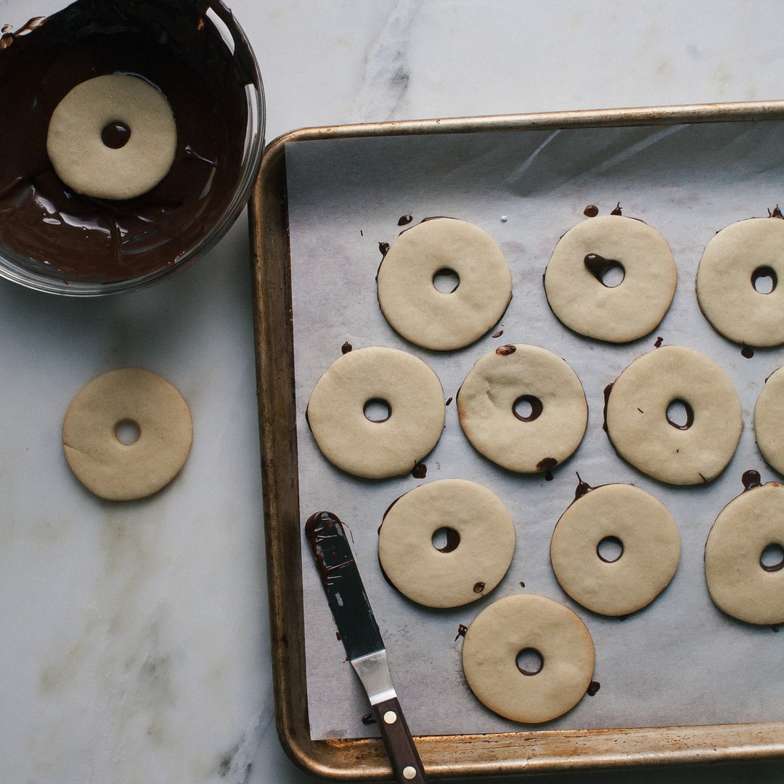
I'm wondering whether the ring-shaped cookie @ <656, 427> is less wide than 30 mm.
Answer: no
